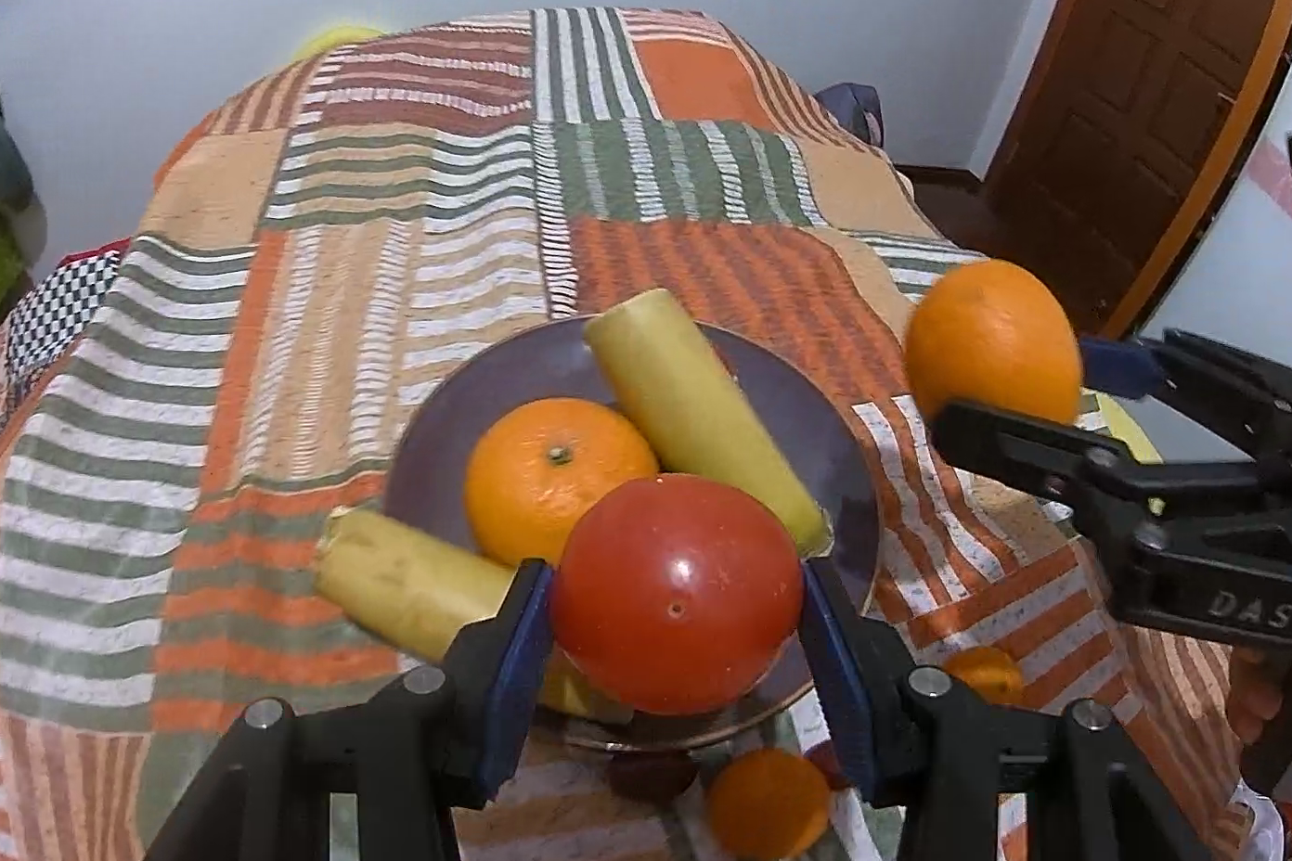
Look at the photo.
the patchwork cloth at pixel (392, 206) or the small orange at pixel (551, 457) in front	small orange
depth to the dark round plate (millimetres)	252
the red tomato width, estimated (millimetres)	44
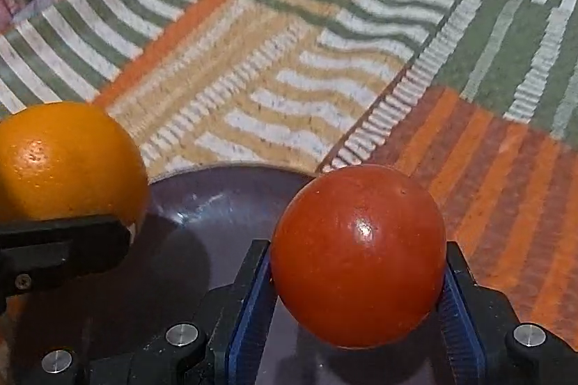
the orange at pixel (56, 161) or the striped patchwork cloth in front	orange
depth to the tomato at pixel (357, 248) (millimetres)	92
the tomato at pixel (357, 248) width, estimated (millimetres)	42
